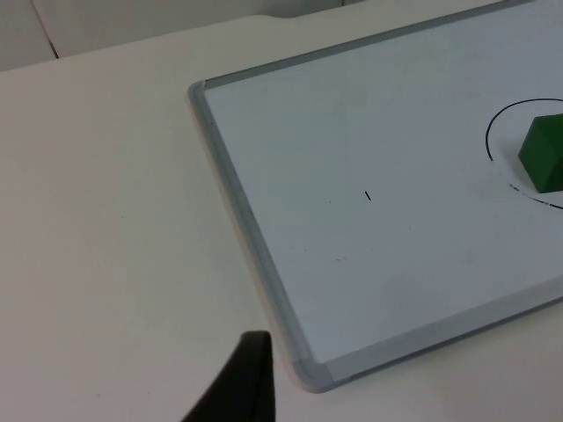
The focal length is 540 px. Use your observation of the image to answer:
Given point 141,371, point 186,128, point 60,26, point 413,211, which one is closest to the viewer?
point 141,371

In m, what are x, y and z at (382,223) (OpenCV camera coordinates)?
(0.088, 0.003, 0.488)

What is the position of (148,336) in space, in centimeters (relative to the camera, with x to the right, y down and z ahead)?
(-10.9, 9.2, 43.3)

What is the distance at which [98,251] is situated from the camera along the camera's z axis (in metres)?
0.491

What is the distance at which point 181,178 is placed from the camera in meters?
0.544

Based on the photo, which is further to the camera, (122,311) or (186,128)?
(186,128)

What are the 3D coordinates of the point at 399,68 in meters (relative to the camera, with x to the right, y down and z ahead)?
(0.134, -0.178, 0.633)

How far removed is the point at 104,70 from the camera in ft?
2.206

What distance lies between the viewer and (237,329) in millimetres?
431

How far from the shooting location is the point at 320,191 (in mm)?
519

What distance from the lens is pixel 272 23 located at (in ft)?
2.369

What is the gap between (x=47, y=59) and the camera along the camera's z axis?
694mm

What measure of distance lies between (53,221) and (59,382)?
169mm

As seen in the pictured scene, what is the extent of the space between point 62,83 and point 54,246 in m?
0.256

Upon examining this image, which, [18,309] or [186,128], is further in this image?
[186,128]

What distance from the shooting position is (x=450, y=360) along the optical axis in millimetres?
405

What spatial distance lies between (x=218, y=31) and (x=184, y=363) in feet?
1.539

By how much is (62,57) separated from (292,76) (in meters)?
0.303

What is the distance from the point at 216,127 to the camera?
58.9cm

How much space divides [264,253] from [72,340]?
171 millimetres

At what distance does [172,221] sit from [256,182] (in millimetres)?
90

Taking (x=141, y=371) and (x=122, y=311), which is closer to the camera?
(x=141, y=371)

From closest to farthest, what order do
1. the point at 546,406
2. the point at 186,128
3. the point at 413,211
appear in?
1. the point at 546,406
2. the point at 413,211
3. the point at 186,128
